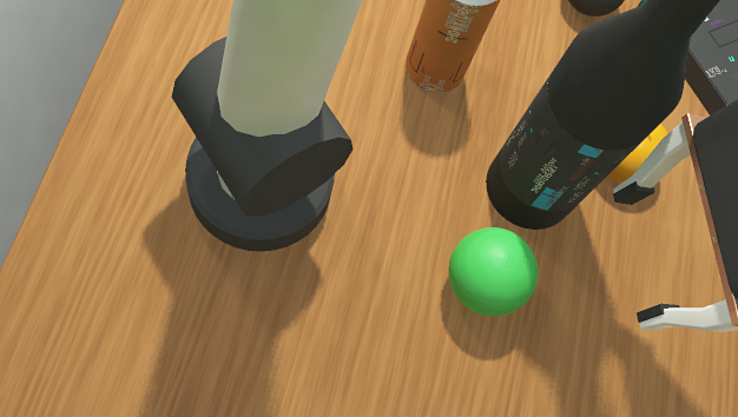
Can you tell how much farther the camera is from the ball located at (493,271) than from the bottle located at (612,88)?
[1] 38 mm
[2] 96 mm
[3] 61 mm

2

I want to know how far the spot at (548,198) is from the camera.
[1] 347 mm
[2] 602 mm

2

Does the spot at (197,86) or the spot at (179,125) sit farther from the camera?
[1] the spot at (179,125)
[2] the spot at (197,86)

1

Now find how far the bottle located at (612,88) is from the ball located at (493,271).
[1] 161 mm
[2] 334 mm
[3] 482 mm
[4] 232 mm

1

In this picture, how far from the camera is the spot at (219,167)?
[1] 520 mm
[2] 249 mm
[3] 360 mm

1

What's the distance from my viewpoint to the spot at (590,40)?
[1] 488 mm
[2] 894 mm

1

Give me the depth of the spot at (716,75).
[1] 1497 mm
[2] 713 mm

2

